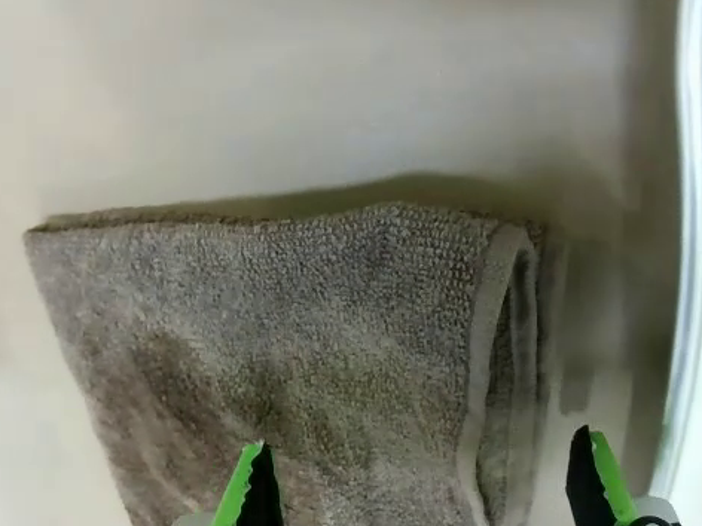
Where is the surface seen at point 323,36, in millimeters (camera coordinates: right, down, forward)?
(-6, -55, 124)

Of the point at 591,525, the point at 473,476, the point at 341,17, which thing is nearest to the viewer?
the point at 591,525

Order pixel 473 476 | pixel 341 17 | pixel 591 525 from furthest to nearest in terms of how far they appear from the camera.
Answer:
pixel 473 476
pixel 341 17
pixel 591 525

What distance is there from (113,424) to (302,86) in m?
0.14

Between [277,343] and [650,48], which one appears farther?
[277,343]

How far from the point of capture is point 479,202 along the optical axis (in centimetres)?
13.1

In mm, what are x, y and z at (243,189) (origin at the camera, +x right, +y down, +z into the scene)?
(-29, -20, 144)

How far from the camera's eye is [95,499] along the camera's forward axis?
22.1 cm

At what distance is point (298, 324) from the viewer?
5.69 inches

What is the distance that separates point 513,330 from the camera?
12.9 cm

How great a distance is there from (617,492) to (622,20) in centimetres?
10.3

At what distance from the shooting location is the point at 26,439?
0.713 feet

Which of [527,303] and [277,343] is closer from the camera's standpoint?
[527,303]

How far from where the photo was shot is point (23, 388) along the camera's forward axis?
0.664 ft

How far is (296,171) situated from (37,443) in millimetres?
188

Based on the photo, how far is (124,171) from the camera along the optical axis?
150 mm

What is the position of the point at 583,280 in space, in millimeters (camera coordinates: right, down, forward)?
(60, 4, 132)

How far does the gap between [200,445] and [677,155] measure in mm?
170

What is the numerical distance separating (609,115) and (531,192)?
0.089ft

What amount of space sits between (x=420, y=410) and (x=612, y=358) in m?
0.06

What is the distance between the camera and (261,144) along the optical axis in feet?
0.45

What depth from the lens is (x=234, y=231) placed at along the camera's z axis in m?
0.14

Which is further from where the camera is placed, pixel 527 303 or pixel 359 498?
pixel 359 498
